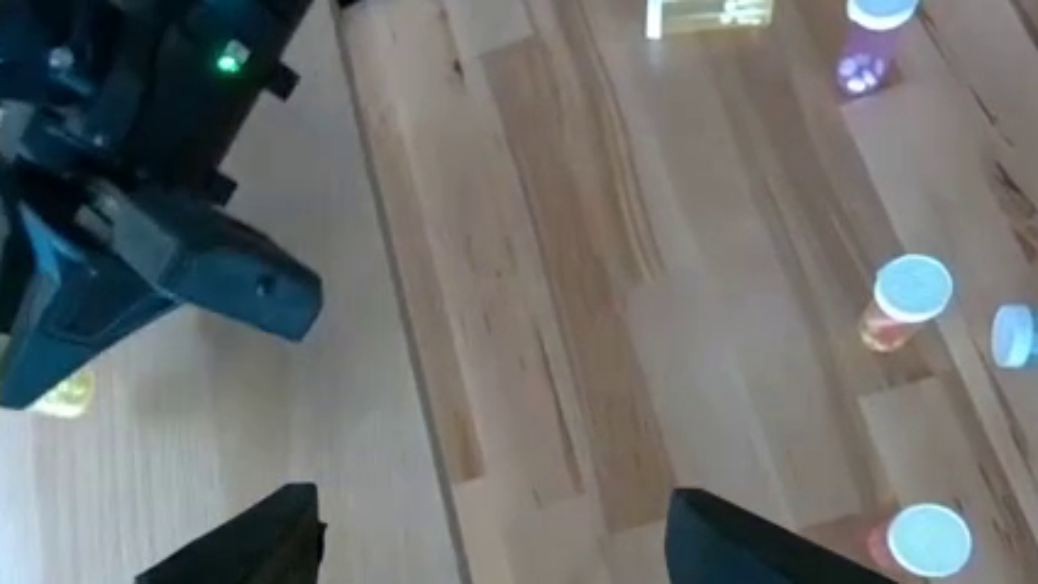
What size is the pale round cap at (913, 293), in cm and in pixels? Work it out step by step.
Actual size ~ 2.6 cm
Opposite edges: (913, 255), (913, 321)
Size in the image = 321 - 255 = 66 px
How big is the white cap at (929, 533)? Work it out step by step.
Actual size ~ 2.7 cm
Opposite edges: (929, 504), (929, 577)
Size in the image = 577 - 504 = 73 px
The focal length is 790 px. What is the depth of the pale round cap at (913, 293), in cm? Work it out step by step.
Depth = focal length * actual size / size in the image = 790 * 2.6 / 66 = 31.1 cm
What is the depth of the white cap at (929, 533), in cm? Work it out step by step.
Depth = focal length * actual size / size in the image = 790 * 2.7 / 73 = 29.2 cm
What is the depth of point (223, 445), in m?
0.292
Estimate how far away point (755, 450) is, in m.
0.371
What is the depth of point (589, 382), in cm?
40.4
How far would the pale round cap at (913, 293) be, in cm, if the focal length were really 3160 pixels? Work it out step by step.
Depth = focal length * actual size / size in the image = 3160 * 2.6 / 66 = 124.5 cm
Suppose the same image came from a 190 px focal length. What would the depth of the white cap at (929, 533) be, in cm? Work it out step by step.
Depth = focal length * actual size / size in the image = 190 * 2.7 / 73 = 7.0 cm
